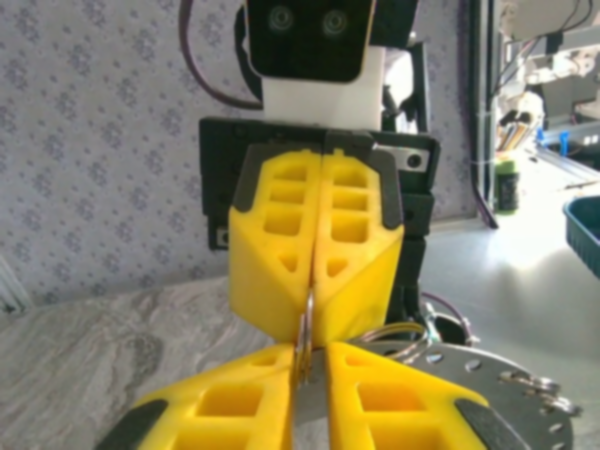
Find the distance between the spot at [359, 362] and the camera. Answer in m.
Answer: 0.079 m
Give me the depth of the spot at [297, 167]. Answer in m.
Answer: 0.124 m
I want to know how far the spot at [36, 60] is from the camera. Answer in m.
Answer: 0.626 m
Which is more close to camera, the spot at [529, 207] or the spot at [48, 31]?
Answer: the spot at [48, 31]
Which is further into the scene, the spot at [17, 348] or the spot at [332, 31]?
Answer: the spot at [17, 348]
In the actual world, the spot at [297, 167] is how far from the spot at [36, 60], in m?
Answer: 0.721 m
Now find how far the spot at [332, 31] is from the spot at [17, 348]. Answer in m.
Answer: 0.777 m
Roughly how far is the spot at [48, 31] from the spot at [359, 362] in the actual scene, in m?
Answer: 0.764 m
